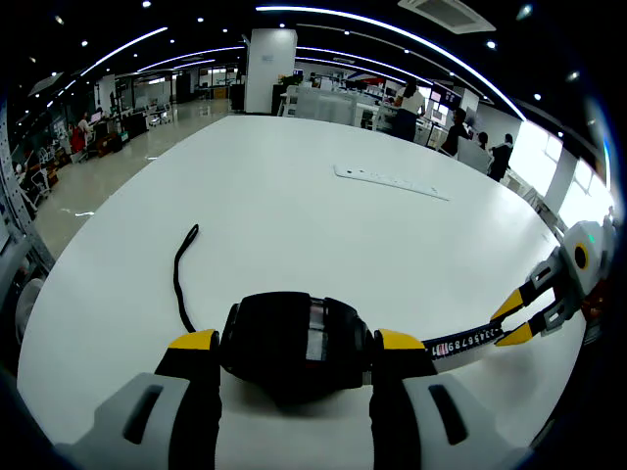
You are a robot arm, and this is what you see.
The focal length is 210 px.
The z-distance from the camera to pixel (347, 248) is 0.25 m.
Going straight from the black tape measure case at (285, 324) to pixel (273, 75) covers 5.44 m.
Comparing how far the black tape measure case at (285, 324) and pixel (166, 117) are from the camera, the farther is pixel (166, 117).
